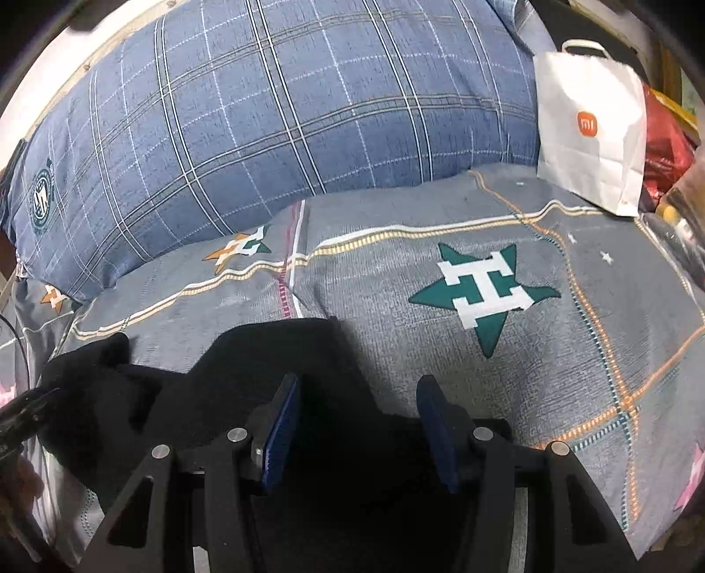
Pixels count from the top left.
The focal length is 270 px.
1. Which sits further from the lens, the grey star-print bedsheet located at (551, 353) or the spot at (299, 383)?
the grey star-print bedsheet located at (551, 353)
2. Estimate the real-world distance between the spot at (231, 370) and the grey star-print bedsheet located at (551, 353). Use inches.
roughly 7.5 inches
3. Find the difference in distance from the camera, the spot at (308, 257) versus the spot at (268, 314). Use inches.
roughly 1.4 inches
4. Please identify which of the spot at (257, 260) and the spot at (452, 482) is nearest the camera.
the spot at (452, 482)
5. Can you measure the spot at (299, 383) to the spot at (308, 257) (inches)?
roughly 5.5 inches
